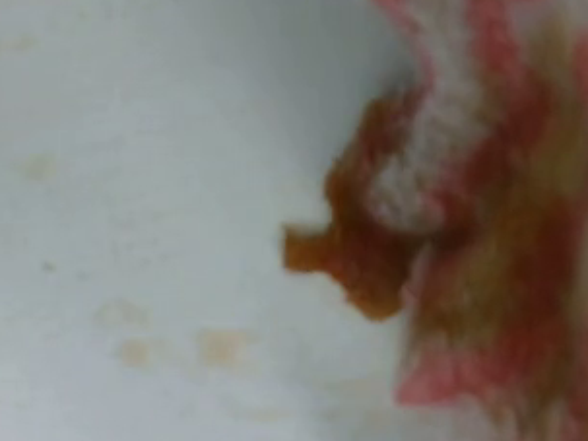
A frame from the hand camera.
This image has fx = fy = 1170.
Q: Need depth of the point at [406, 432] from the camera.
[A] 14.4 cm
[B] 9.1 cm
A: [A]
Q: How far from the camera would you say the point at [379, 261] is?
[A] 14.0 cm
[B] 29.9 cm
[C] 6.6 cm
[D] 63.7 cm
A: [A]
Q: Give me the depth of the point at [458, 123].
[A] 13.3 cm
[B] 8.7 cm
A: [A]
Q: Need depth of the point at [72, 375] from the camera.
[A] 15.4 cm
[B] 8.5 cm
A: [A]
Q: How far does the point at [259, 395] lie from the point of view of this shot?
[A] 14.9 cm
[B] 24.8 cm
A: [A]
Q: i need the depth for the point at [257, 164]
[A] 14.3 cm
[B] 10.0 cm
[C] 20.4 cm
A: [A]
